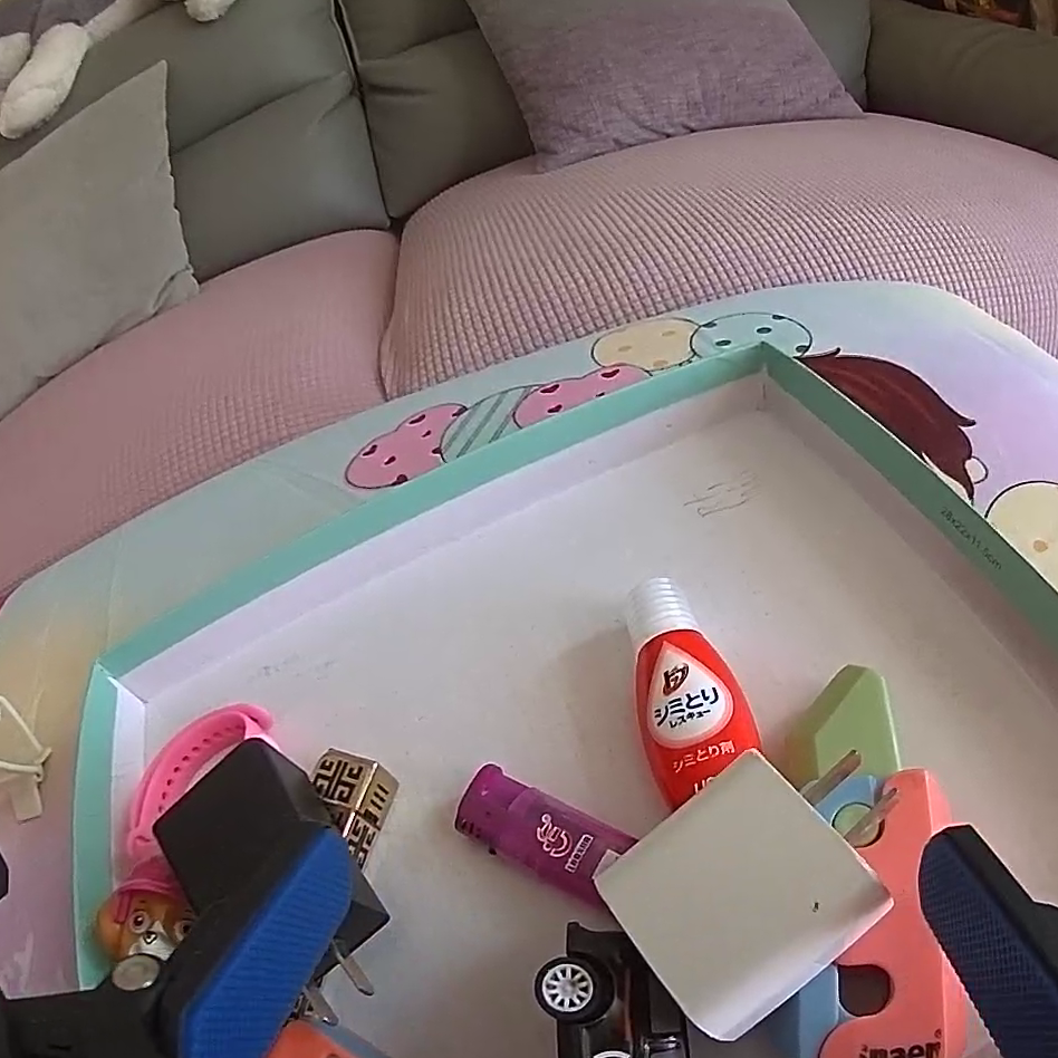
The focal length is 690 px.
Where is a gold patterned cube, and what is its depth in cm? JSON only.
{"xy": [355, 798], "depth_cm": 16.8}
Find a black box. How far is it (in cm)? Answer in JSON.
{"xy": [248, 843], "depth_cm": 13.5}
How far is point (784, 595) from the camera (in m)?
0.204
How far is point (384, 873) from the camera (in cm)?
17.1
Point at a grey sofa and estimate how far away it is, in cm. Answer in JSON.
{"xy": [441, 109], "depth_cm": 64.3}
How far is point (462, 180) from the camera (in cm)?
71.3
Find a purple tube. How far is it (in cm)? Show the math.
Pixel: (546, 837)
Edge pixels: (522, 869), (559, 799)
Apparent size = sqrt((559 - 522)^2 + (869 - 799)^2) = 79 px
Physical size: about 2.0 cm
Distance = focal length * physical size / apparent size = 690 * 2.0 / 79 = 17.5 cm
